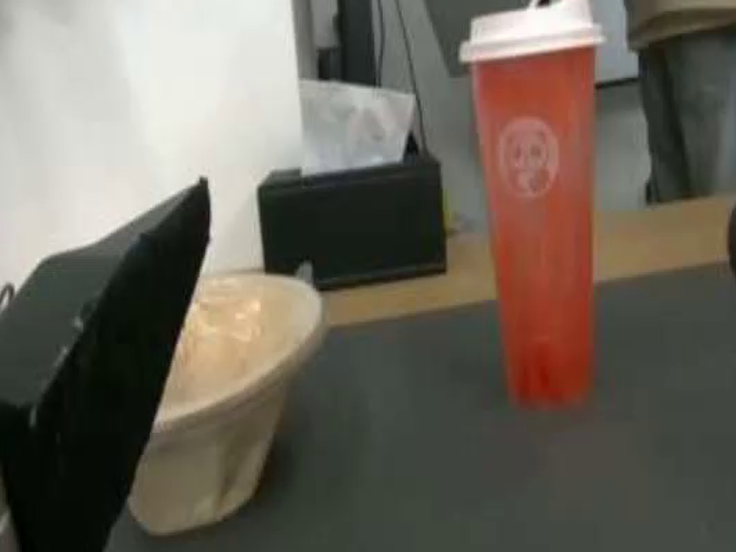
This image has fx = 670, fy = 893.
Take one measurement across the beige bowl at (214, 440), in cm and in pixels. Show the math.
Physical size ≈ 16.4 cm
Edge pixels: (183, 531), (272, 277)
Size in pixels = √((272 - 183)² + (531 - 277)²) = 269 px
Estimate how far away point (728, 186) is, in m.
1.27
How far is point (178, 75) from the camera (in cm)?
84.2
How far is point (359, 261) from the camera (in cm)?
72.8
